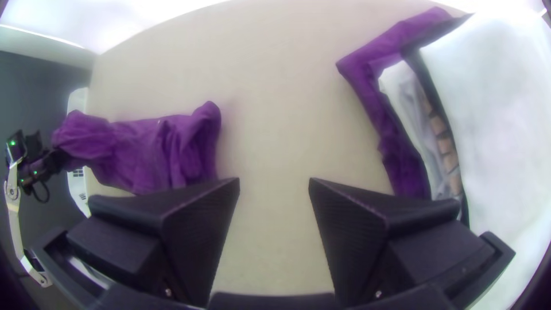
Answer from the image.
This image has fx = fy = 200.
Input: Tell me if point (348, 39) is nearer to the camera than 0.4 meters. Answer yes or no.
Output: yes
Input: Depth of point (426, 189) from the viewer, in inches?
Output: 6.6 inches
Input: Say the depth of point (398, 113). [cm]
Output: 17.4 centimeters
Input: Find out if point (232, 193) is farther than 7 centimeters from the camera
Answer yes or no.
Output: yes
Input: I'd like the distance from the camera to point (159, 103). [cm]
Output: 34.4 centimeters
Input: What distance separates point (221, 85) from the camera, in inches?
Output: 11.9 inches
